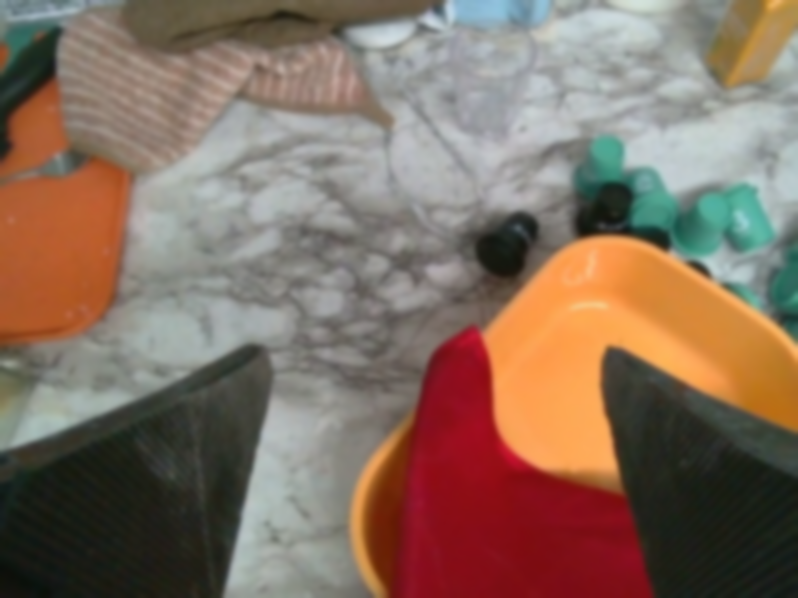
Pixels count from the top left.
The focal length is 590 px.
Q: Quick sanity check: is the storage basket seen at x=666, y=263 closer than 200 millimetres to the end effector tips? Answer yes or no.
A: no
